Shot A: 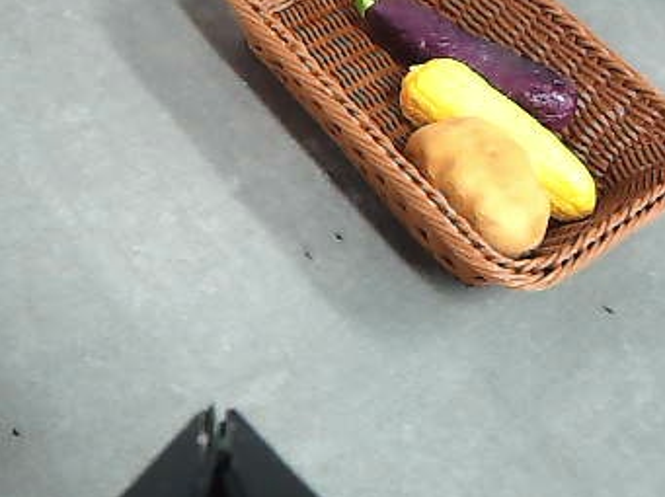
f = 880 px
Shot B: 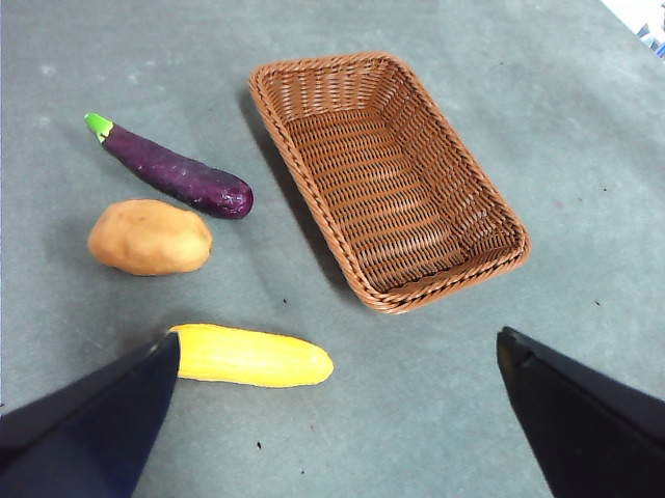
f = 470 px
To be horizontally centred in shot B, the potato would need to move right.
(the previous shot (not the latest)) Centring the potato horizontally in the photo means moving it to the left.
